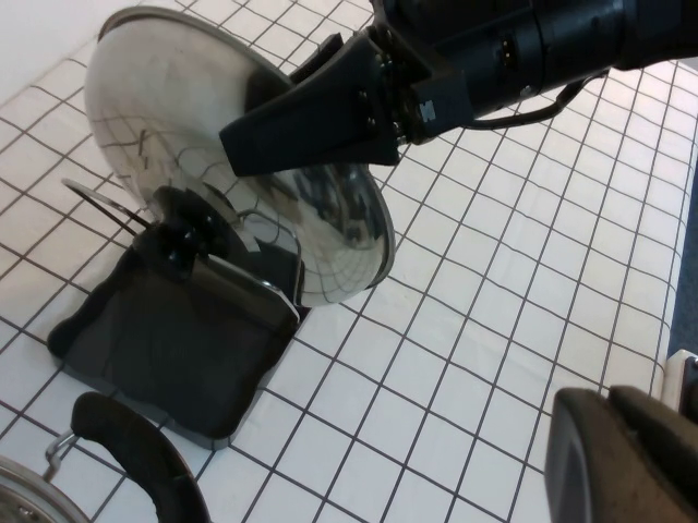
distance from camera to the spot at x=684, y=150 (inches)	30.2
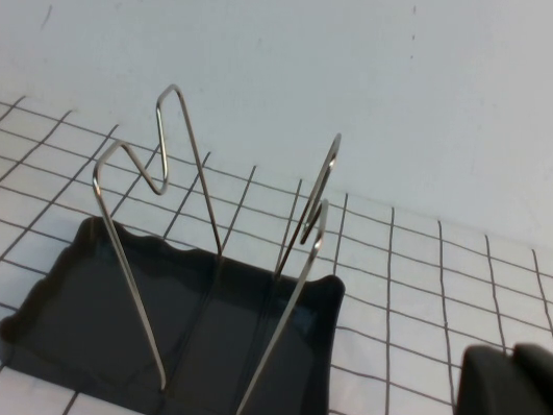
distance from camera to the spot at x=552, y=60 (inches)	21.8
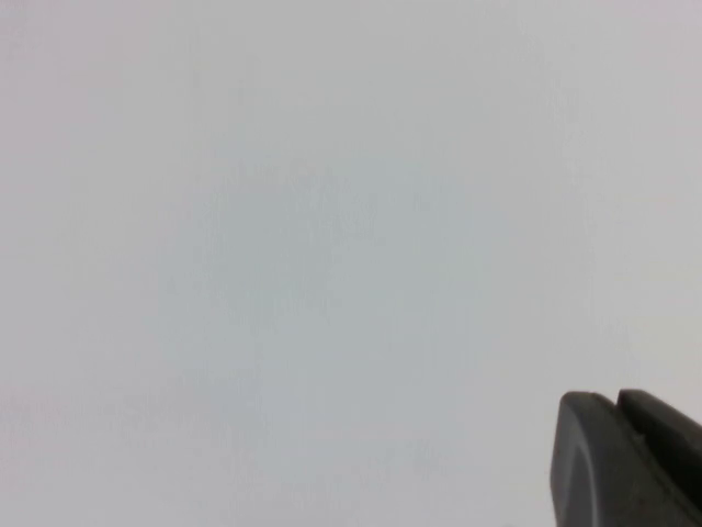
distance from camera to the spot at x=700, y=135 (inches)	15.4
